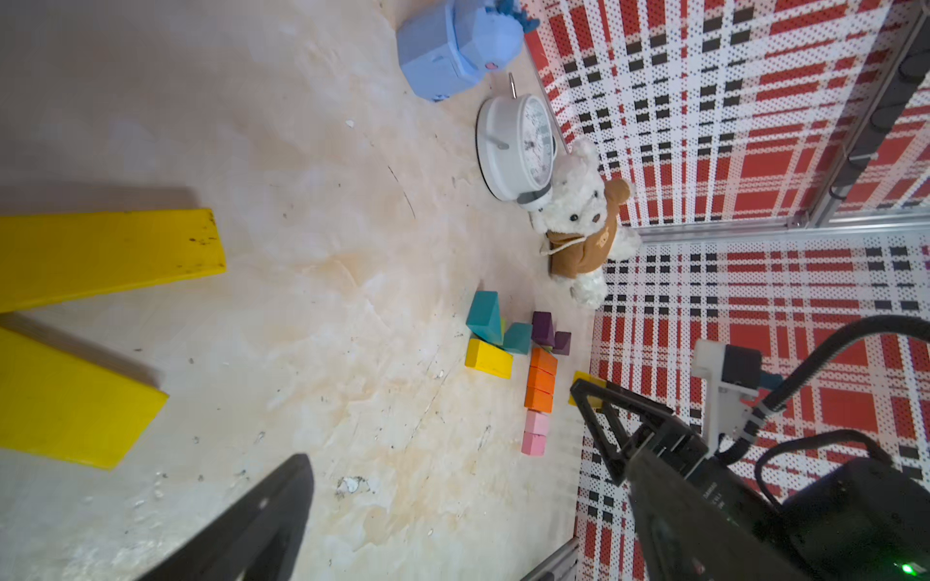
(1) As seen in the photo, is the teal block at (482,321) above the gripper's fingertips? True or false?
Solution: true
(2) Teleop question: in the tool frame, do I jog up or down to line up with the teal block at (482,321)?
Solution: down
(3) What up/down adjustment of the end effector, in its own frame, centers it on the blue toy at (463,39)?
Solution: 13.3 cm up
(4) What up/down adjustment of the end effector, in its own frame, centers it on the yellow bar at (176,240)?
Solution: 3.9 cm up
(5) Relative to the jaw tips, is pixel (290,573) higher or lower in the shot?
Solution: lower
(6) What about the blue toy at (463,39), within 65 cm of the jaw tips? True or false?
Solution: true
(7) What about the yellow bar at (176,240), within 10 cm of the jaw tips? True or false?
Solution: false
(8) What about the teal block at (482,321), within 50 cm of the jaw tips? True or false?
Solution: true
